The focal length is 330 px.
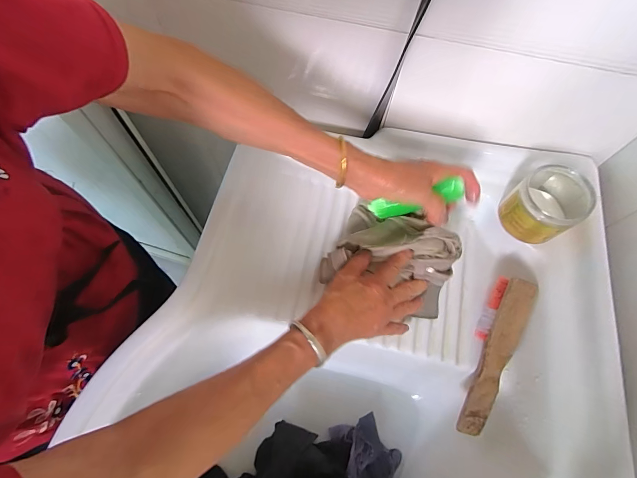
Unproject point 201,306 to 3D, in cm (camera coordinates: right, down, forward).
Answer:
(-14.7, 8.4, 40.8)

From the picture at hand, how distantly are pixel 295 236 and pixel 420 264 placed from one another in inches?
6.99

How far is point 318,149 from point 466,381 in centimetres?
41.8

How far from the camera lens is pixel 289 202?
0.49 meters

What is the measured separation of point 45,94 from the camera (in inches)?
8.53

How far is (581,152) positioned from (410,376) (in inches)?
16.72

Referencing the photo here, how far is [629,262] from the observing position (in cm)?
42.9

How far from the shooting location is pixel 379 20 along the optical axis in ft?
1.25

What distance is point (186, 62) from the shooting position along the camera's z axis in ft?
0.95

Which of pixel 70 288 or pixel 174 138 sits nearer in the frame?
pixel 70 288

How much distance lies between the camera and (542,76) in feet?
1.27

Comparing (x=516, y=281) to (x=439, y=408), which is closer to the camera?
(x=516, y=281)

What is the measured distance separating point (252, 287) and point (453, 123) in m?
0.37

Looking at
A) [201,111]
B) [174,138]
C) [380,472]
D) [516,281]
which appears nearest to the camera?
[201,111]

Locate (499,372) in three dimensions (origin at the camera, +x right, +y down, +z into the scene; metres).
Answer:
(0.245, 0.181, 0.441)

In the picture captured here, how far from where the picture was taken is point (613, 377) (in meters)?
0.35

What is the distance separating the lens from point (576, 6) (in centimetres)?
32.2

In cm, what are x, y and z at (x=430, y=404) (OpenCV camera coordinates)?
(18.0, 26.6, 52.3)

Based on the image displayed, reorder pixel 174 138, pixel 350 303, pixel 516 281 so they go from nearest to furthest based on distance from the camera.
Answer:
pixel 350 303 → pixel 516 281 → pixel 174 138

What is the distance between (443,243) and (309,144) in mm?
225

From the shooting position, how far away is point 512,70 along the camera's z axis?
39.0cm

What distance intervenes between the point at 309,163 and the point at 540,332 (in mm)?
370

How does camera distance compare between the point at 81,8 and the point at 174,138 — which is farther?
the point at 174,138
